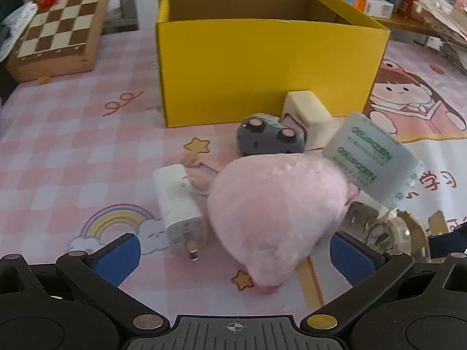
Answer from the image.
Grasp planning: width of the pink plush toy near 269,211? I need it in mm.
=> 90 mm, roughly.
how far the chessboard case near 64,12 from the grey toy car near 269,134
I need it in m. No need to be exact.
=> Just about 0.40 m.
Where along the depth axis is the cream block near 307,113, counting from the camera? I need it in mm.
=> Somewhere near 276 mm.
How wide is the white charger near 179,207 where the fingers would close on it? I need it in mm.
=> 26 mm wide.
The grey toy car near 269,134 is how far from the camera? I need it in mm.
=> Looks like 254 mm.
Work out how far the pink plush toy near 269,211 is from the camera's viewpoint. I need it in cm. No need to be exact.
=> Around 17 cm.
